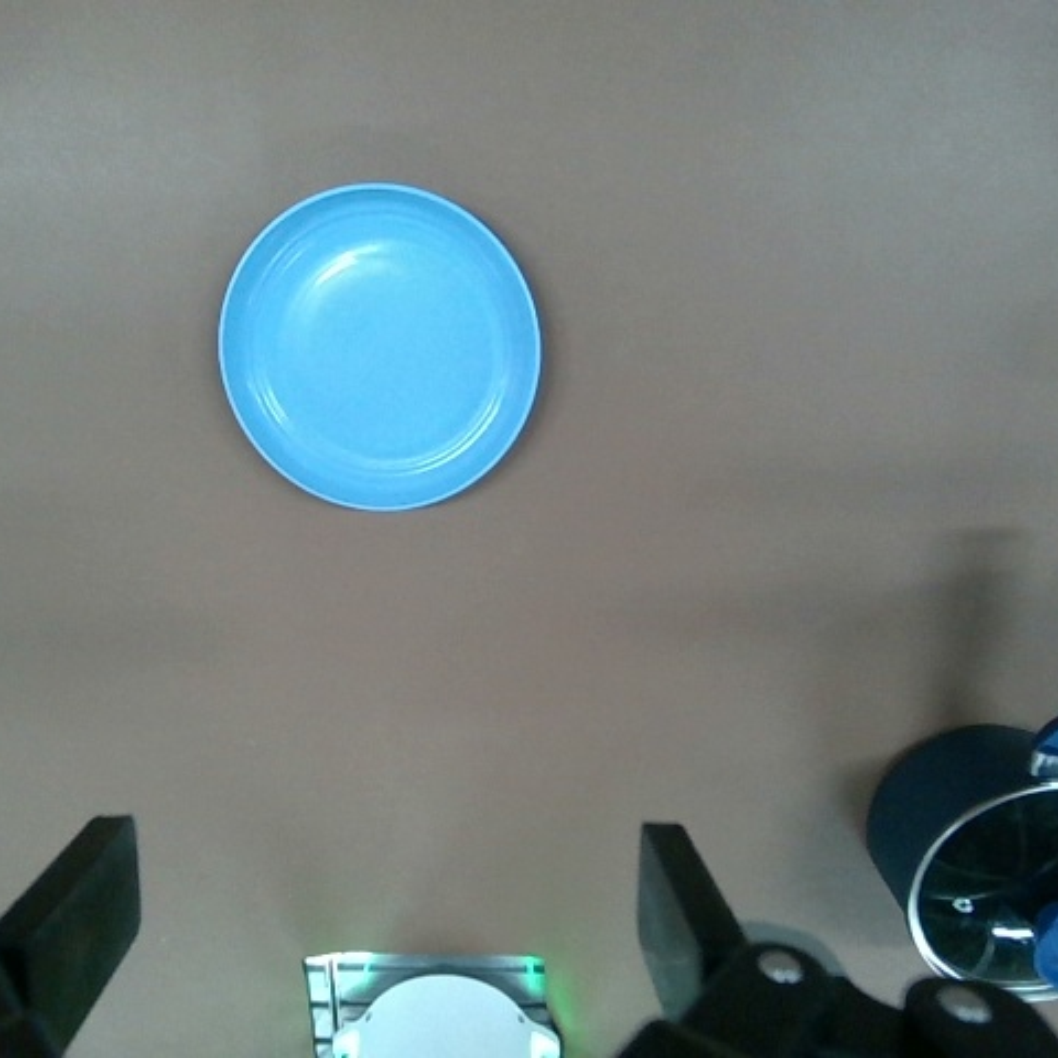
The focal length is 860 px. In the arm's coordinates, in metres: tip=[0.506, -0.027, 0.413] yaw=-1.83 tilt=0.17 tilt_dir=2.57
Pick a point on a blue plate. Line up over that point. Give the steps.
Blue plate: at (382, 329)
Where the gripper would land: (461, 455)
Error right in the image ~ -0.050 m
Error up in the image ~ 0.079 m
Image right, in the arm's axes = (cos(yaw), sin(yaw)) = (cos(-1.83), sin(-1.83)) = (-0.256, -0.967)
Image up, in the arm's axes = (-sin(yaw), cos(yaw)) = (0.967, -0.256)
Move = error right * image right + error up * image up = -0.050 * (-0.256, -0.967) + 0.079 * (0.967, -0.256) = (0.089, 0.028) m
Target = tip + move = (0.506, -0.027) + (0.089, 0.028) = (0.595, 0.001) m
Distance to move = sqrt(0.089**2 + 0.028**2) = 0.093 m
Lined up before the move (within 0.02 m)? 0.093 >= 0.02, so no
